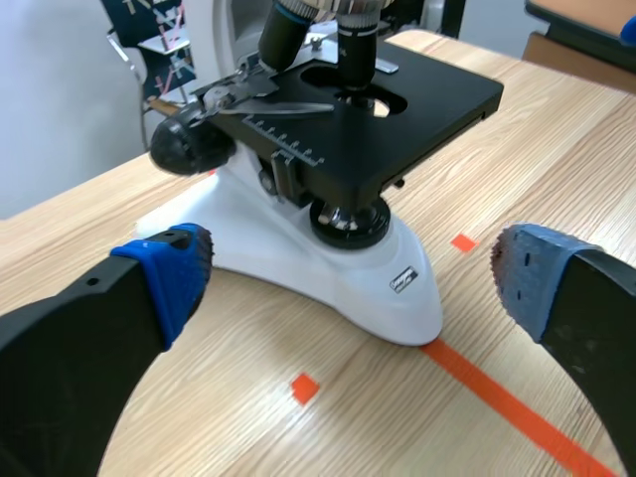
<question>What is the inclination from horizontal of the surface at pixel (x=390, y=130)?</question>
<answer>2°</answer>
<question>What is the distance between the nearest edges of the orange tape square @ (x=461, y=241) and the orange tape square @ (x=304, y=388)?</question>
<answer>19.7 centimetres</answer>
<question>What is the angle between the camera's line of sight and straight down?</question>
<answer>42°</answer>
